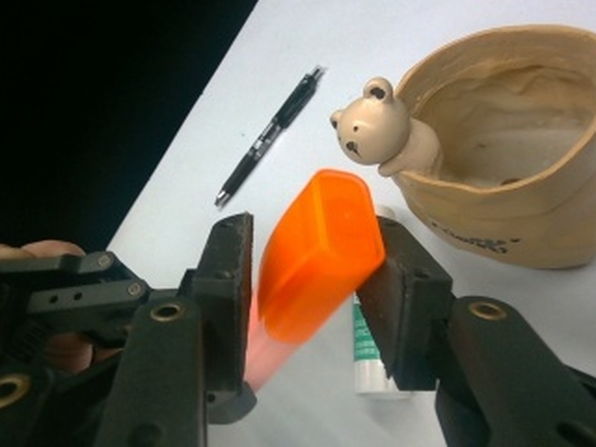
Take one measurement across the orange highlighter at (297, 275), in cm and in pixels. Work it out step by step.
True span ≈ 2.2 cm
Edge pixels: (267, 247), (334, 310)
Apparent span = sqrt((334 - 267)^2 + (310 - 247)^2) = 92 px
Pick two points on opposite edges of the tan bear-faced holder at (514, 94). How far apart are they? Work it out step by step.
True span ≈ 9.0 cm
Edge pixels: (468, 36), (504, 261)
Apparent span = sqrt((504 - 468)^2 + (261 - 36)^2) = 228 px
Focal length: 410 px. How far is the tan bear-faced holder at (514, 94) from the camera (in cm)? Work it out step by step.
Depth = focal length * true span / apparent span = 410 * 9.0 / 228 = 16.2 cm
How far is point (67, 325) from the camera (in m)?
0.161
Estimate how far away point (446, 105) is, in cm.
18.0
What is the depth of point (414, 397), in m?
0.187
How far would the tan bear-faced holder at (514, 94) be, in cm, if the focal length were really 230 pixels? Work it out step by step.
Depth = focal length * true span / apparent span = 230 * 9.0 / 228 = 9.1 cm
